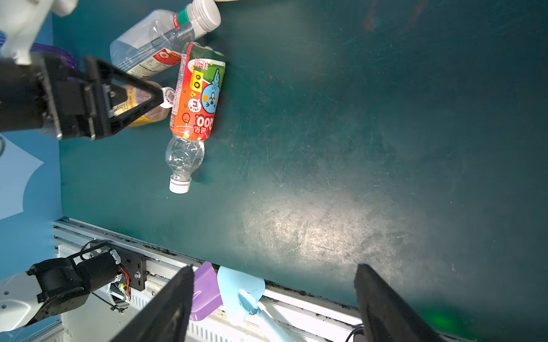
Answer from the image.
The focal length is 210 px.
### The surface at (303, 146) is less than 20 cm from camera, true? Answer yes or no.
no

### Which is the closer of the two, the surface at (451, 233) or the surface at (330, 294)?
the surface at (451, 233)

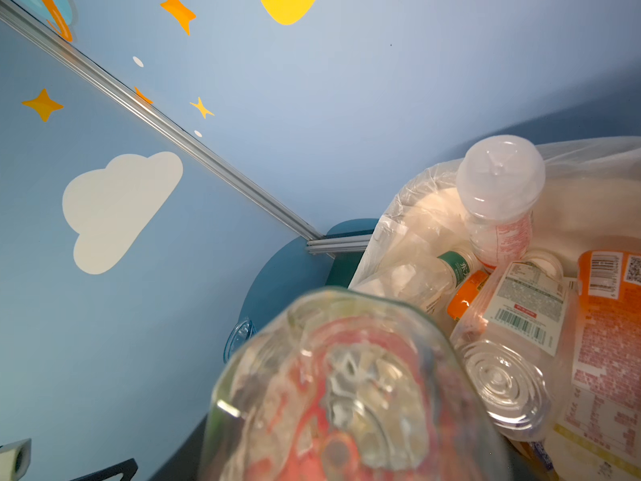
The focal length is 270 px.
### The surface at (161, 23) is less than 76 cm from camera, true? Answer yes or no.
yes

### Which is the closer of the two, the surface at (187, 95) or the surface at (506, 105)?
the surface at (506, 105)

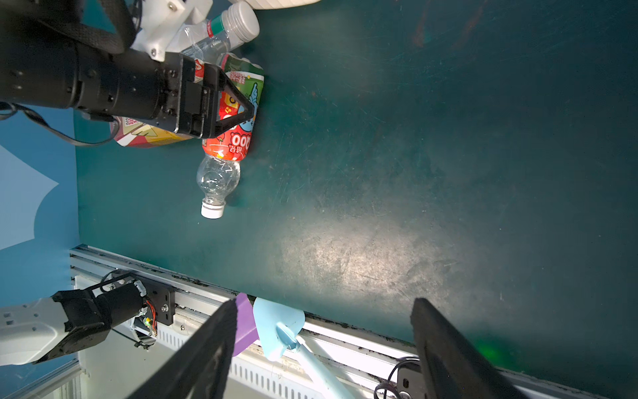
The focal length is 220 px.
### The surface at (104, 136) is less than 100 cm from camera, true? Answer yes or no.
yes

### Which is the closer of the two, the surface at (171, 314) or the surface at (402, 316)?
the surface at (402, 316)

